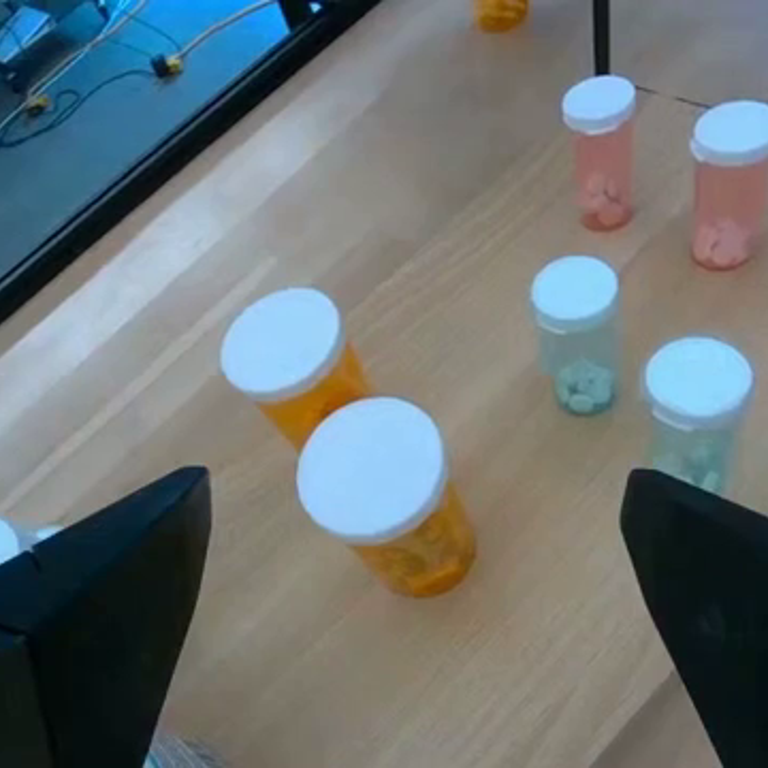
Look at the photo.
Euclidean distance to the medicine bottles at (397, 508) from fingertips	3in.
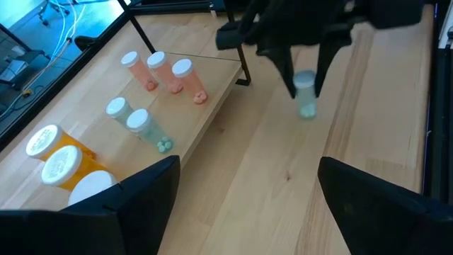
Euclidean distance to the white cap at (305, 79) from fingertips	7in.
